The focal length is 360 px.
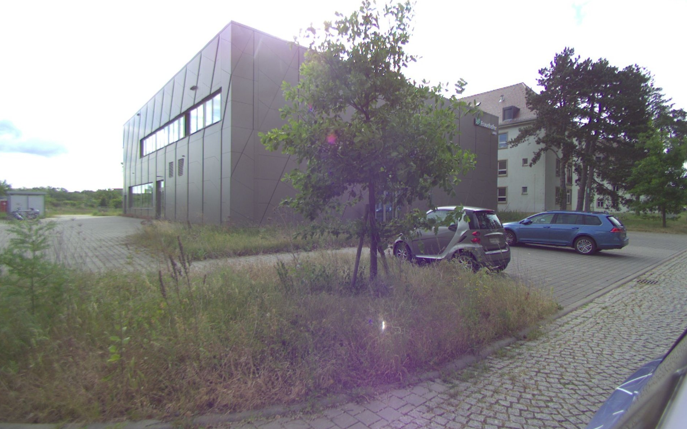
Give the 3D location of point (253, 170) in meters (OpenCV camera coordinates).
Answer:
(-4.63, -2.16, 18.23)

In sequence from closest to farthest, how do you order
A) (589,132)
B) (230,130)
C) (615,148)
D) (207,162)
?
(230,130) → (207,162) → (615,148) → (589,132)

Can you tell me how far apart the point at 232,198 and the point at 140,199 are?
2100 centimetres

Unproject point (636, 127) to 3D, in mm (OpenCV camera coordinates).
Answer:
(27471, -7903, 33985)

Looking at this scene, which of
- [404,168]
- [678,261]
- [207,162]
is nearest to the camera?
[404,168]

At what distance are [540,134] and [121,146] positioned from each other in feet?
160

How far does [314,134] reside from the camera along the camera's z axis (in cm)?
513

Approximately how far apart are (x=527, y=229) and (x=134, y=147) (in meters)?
34.5

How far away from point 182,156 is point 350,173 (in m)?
20.8

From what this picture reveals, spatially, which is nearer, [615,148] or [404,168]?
[404,168]

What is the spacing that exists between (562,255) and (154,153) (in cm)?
2847

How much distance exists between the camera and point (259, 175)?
18526 mm

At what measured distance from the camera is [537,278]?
813 cm

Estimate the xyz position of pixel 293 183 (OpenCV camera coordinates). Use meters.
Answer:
(-0.97, -0.58, 6.86)

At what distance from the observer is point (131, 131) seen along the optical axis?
3552 centimetres

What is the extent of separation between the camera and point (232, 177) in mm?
17533

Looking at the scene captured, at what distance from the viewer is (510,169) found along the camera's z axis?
4627 centimetres

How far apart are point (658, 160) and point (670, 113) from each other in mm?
45013

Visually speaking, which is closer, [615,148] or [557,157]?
[615,148]

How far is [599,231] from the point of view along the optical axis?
12.4 meters

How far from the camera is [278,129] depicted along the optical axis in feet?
16.2

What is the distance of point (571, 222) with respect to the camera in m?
13.0

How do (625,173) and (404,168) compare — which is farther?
(625,173)
